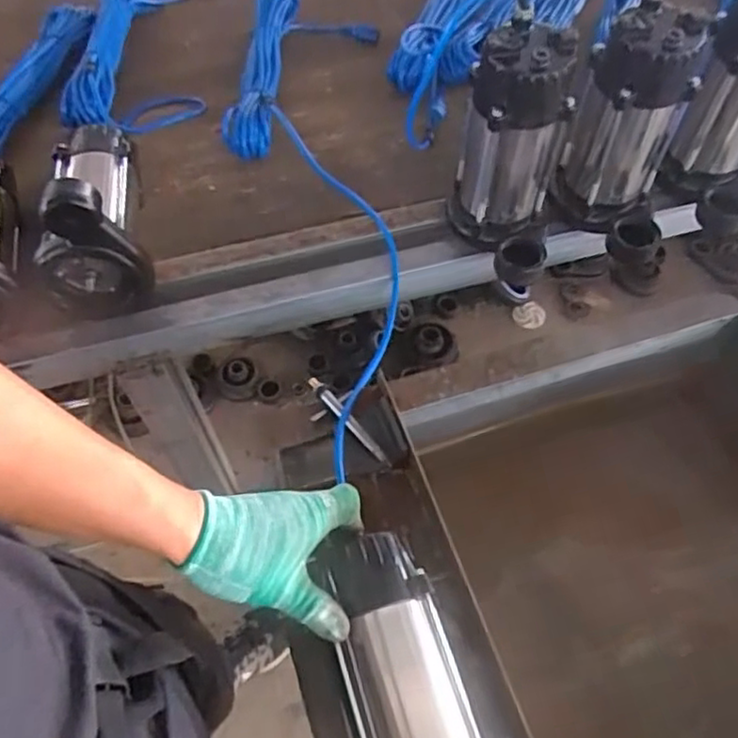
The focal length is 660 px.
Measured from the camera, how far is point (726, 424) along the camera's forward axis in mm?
759

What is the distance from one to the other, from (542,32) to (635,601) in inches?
24.32

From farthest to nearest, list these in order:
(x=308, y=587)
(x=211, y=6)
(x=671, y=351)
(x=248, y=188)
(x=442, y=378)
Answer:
(x=211, y=6) > (x=248, y=188) > (x=671, y=351) > (x=442, y=378) > (x=308, y=587)

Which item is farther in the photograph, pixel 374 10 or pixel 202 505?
pixel 374 10

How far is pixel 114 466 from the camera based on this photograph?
0.415 metres

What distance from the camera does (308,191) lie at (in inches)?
33.06

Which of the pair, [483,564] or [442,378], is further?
[483,564]

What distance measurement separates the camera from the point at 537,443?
2.704 feet

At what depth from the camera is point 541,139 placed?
67.3cm

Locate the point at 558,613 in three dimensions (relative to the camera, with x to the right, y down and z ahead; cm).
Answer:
(22.3, 28.7, 78.2)

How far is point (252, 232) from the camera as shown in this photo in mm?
804

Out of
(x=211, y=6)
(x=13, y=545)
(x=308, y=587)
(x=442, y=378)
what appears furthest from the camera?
(x=211, y=6)

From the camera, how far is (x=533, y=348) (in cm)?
71.6

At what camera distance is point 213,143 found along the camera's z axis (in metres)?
0.920

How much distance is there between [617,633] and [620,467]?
0.188 m

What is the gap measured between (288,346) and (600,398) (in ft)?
3.174

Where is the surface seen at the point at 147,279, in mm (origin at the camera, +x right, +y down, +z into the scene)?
(-248, -100, 729)

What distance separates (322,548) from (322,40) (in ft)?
2.651

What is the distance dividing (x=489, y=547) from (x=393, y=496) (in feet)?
0.830

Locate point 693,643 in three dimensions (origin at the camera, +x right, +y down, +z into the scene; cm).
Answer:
(35.5, 30.0, 73.1)

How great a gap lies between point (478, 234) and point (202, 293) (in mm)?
330

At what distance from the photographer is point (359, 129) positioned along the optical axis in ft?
2.979

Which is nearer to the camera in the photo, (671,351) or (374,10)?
(671,351)
